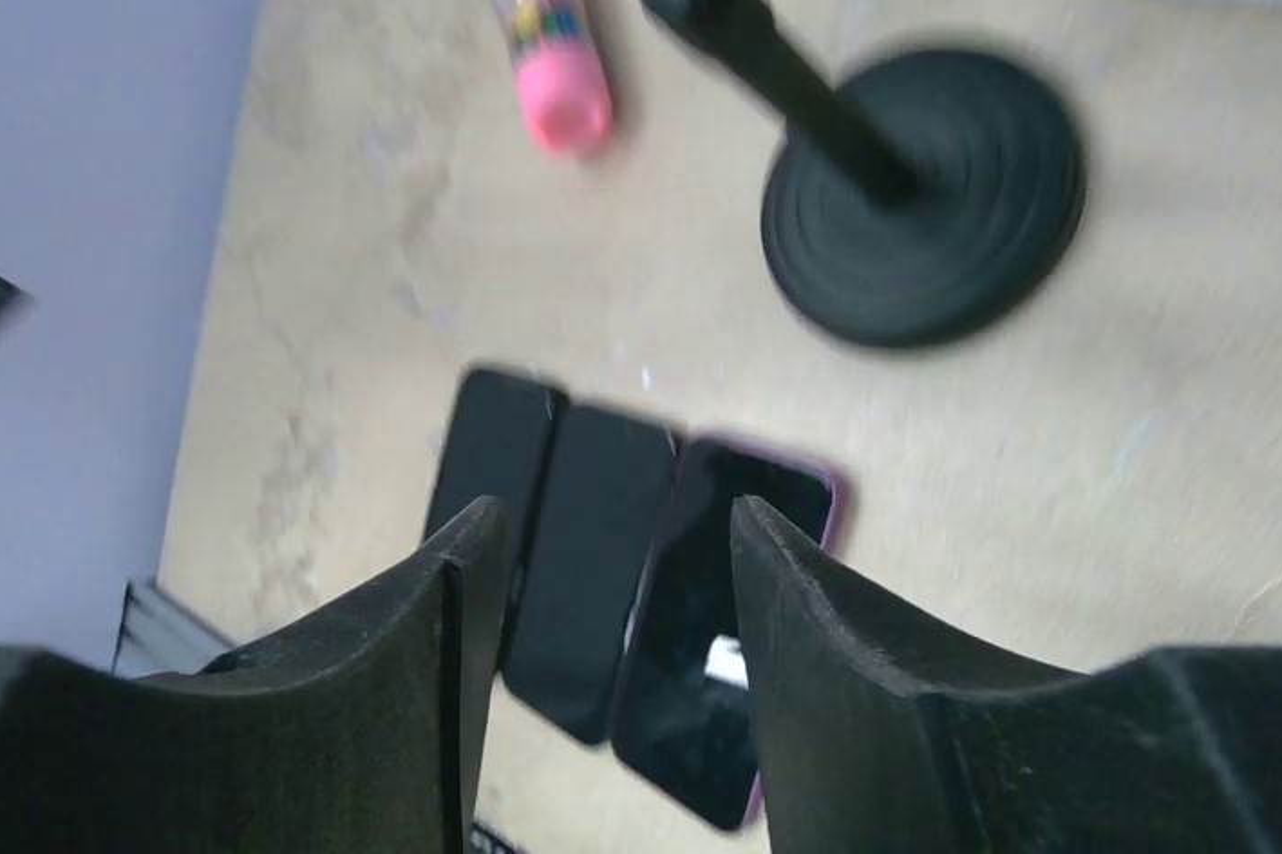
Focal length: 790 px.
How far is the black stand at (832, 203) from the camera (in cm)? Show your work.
Real span: about 9.1 cm
Edges: (802, 312), (870, 68)
Apparent span = sqrt((870 - 802)^2 + (312 - 68)^2) = 253 px
Distance = focal length * real span / apparent span = 790 * 9.1 / 253 = 28.4 cm
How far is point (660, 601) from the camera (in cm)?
32.6
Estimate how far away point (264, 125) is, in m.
0.618
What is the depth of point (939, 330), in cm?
26.3
